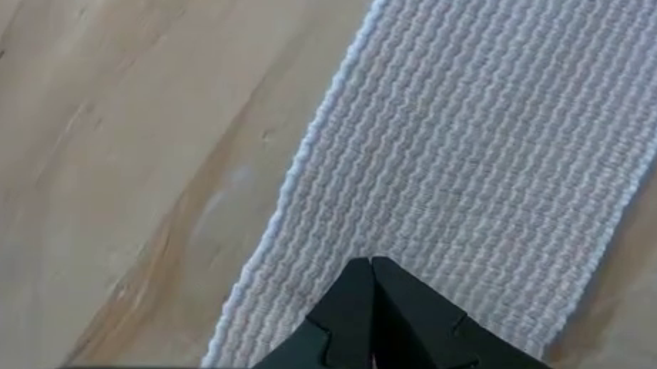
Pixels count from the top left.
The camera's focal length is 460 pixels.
(1) From the viewpoint of this shot, is the surface at [525, 275] under 5 cm away? (yes/no)
Solution: No
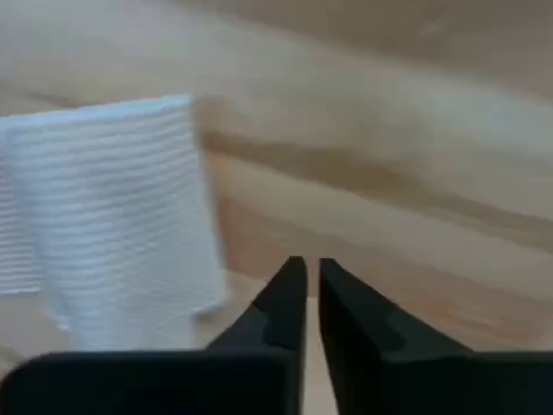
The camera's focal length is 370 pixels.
(2) From the viewpoint of this shot, is the surface at [250, 271] under 9.2 cm away? (yes/no)
Solution: No
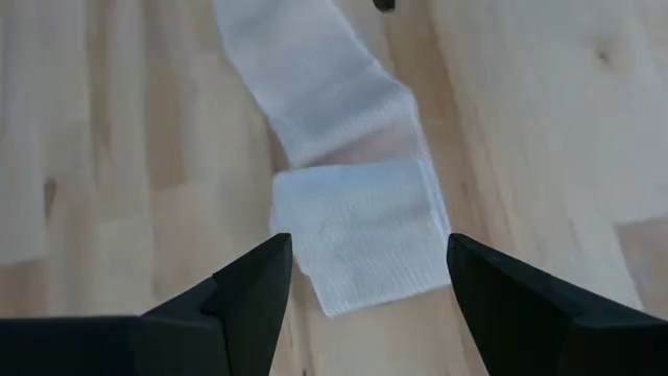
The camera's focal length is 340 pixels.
(3) From the viewpoint of this shot, is the surface at [496, 177] under 9.7 cm away? (yes/no)
Solution: No
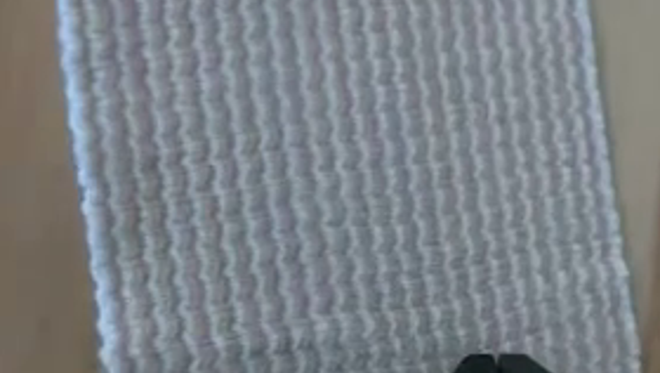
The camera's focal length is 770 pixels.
(4) From the viewpoint of this shot, is the surface at [658, 185] under 4.8 cm away? (yes/no)
Solution: No
